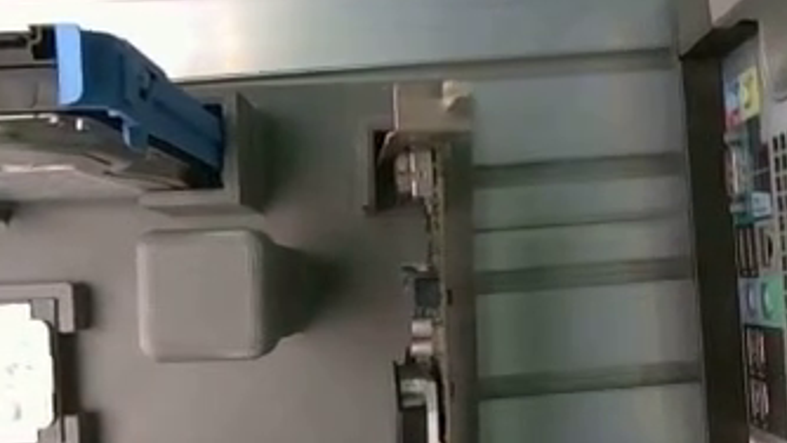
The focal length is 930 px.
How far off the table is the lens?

Around 34.9 cm

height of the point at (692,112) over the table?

Around 1.8 cm

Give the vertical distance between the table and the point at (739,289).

Around 2.0 cm

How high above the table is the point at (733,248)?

Around 2.0 cm

